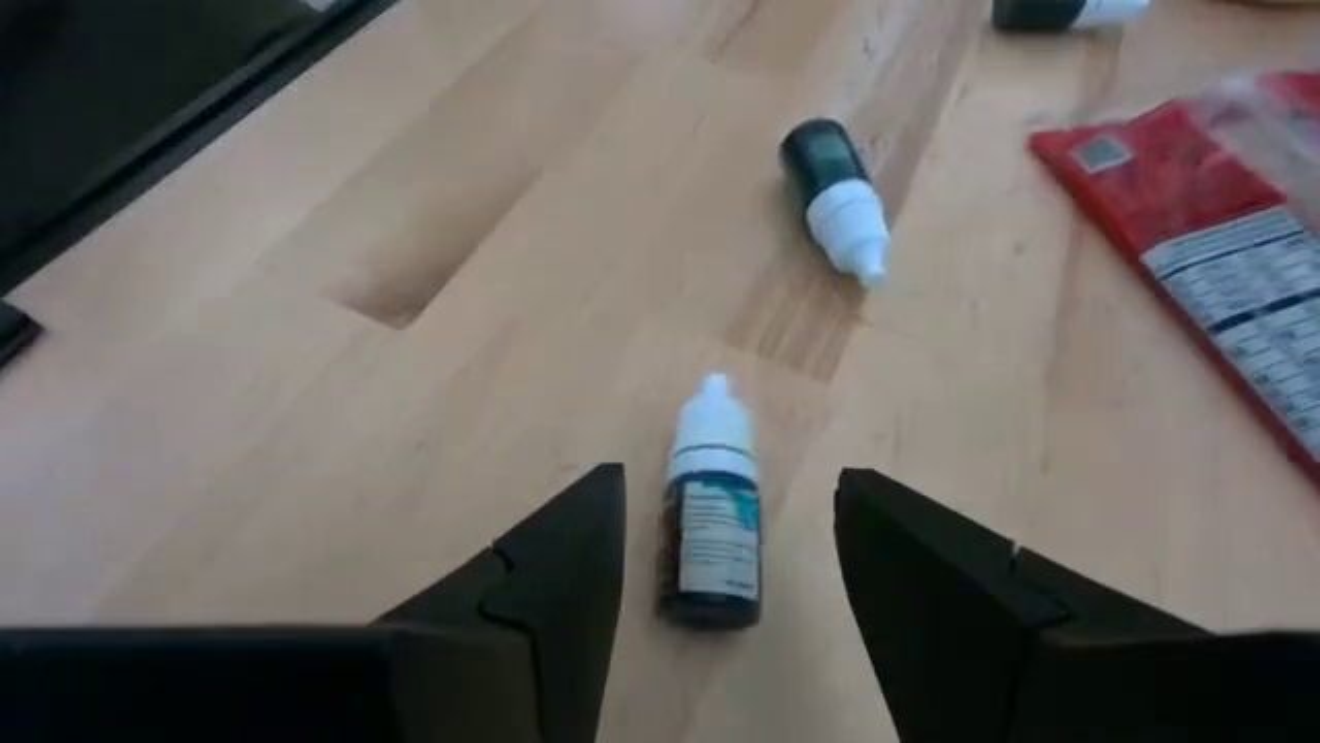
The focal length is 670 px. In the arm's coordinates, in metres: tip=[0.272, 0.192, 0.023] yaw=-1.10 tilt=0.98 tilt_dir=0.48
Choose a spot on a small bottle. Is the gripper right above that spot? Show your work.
Small bottle: pixel (712, 498)
Going straight down, the gripper lands at: (722, 524)
Error right in the picture: about -0.002 m
Error up in the picture: about 0.005 m
Picture right, in the arm's axes = (cos(yaw), sin(yaw)) = (cos(-1.10), sin(-1.10)) = (0.454, -0.891)
Picture up, in the arm's axes = (-sin(yaw), cos(yaw)) = (0.891, 0.454)
Move = error right * picture right + error up * picture up = -0.002 * (0.454, -0.891) + 0.005 * (0.891, 0.454) = (0.004, 0.004) m
New position = tip + move = (0.272, 0.192) + (0.004, 0.004) = (0.276, 0.196) m
Length of the move = sqrt(0.004^2 + 0.004^2) = 0.006 m
Lined up (within 0.02 m)? 0.006 < 0.02, so yes
